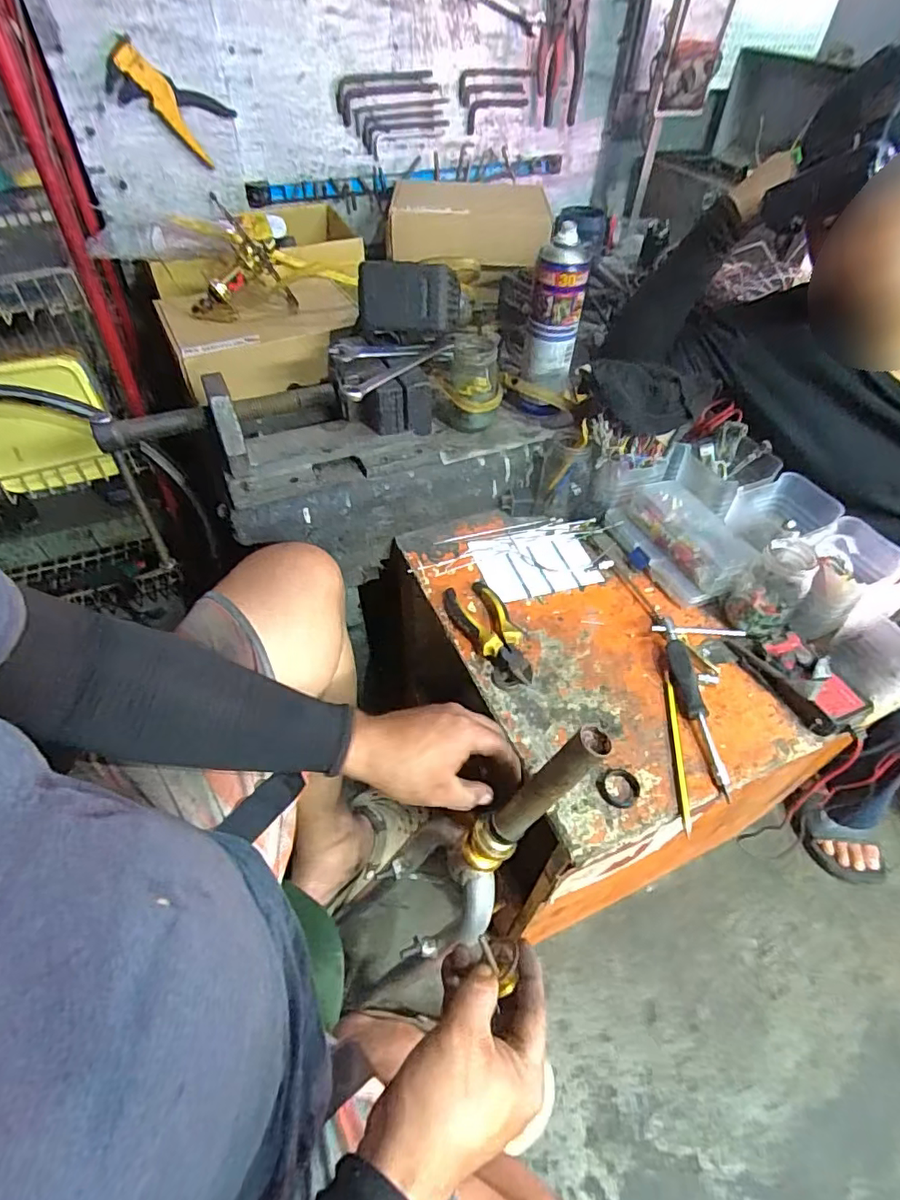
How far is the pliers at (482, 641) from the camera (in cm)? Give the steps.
Edge pixels: (451, 587), (522, 685)
Physical size across the view ≈ 13.3 cm
Size in pixels = √((522 − 451)² + (685 − 587)²) = 121 px
Focal length ≈ 560 px
Depth = focal length × physical size / size in pixels = 560 × 13.3 / 121 = 61.6 cm
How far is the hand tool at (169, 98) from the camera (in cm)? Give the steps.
Edge pixels: (115, 40), (232, 121)
Physical size across the view ≈ 21.7 cm
Size in pixels = √((232 − 115)² + (121 − 40)²) = 142 px
Depth = focal length × physical size / size in pixels = 560 × 21.7 / 142 = 85.6 cm
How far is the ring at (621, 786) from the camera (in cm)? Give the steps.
Edge pixels: (596, 788), (640, 788)
Physical size across the view ≈ 4.0 cm
Size in pixels = 640 − 596 = 44 px
Depth = focal length × physical size / size in pixels = 560 × 4.0 / 44 = 50.9 cm
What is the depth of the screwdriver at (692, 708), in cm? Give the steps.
Edge pixels: (666, 618), (719, 792)
Physical size across the view ≈ 18.4 cm
Size in pixels = √((719 − 666)² + (792 − 618)²) = 182 px
Depth = focal length × physical size / size in pixels = 560 × 18.4 / 182 = 56.6 cm
